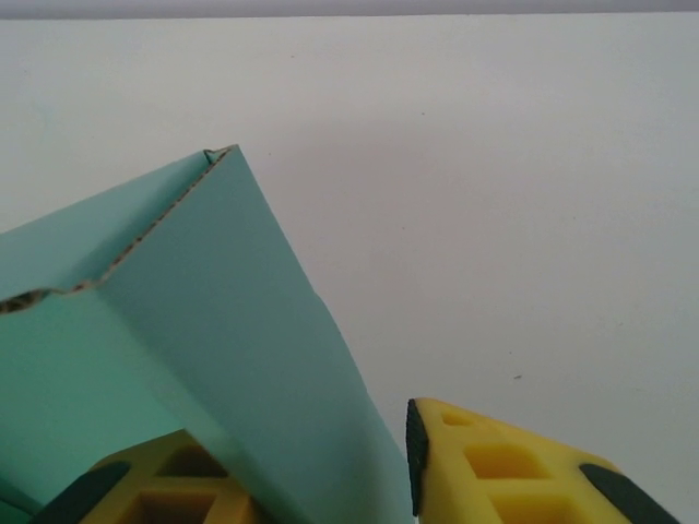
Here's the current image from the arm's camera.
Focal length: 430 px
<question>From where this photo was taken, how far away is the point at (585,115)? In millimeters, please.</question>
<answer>The depth is 289mm.</answer>
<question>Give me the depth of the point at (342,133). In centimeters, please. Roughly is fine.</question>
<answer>The point at (342,133) sits about 32cm away.</answer>
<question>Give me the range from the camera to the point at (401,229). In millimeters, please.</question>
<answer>About 277mm from the camera.</answer>
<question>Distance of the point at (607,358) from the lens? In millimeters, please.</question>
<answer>Its depth is about 224mm.</answer>
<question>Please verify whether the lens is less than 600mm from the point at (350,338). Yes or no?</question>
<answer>Yes</answer>
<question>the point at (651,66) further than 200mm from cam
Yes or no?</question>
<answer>Yes</answer>
